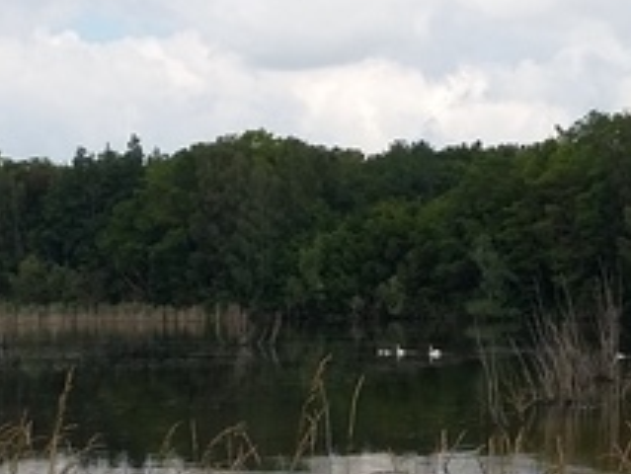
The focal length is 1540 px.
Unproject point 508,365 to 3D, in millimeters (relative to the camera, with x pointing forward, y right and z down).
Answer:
(49716, 6270, 4204)

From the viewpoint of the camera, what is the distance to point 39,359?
5445 centimetres

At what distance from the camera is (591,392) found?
3529 centimetres

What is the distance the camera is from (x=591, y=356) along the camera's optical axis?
38899 mm

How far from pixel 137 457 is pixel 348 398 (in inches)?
516

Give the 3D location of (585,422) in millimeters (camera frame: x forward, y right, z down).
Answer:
(30775, 5447, 3745)

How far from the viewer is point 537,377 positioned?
41.6 m

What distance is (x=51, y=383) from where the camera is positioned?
42025mm

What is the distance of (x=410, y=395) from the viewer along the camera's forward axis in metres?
38.4

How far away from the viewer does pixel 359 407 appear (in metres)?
33.8

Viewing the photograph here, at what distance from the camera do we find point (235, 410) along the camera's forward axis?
33362 millimetres

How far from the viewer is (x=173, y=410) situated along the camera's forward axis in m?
33.6

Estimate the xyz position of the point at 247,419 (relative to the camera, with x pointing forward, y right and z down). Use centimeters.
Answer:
(3079, -137, 367)
